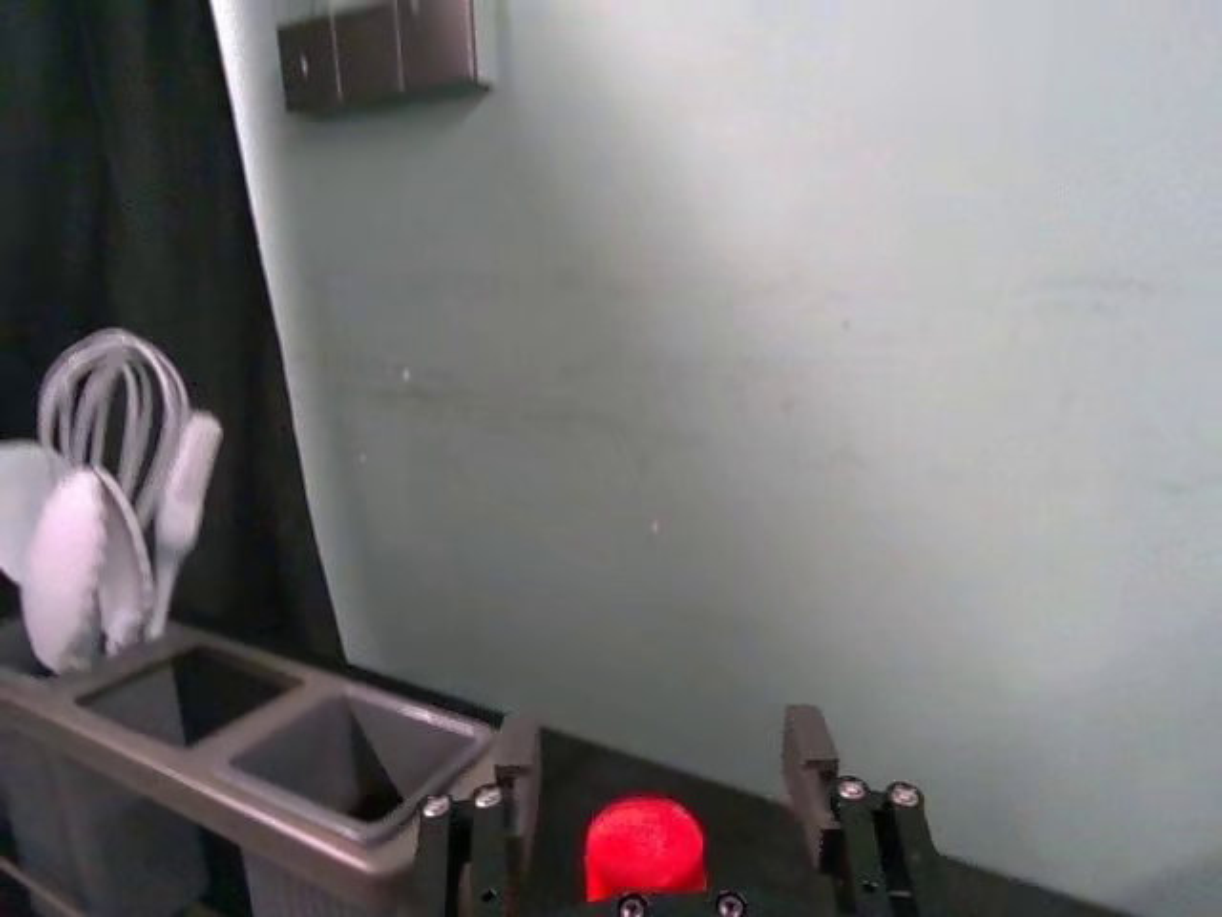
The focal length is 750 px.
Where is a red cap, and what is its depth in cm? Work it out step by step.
Location: (642, 841)
Edges: (584, 850), (702, 844)
Size in pixels = √((702 − 584)² + (850 − 844)²) = 118 px
Physical size ≈ 2.9 cm
Distance = focal length × physical size / size in pixels = 750 × 2.9 / 118 = 18.4 cm
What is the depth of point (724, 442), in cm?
70.9
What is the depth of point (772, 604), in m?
0.73
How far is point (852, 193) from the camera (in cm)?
60.4
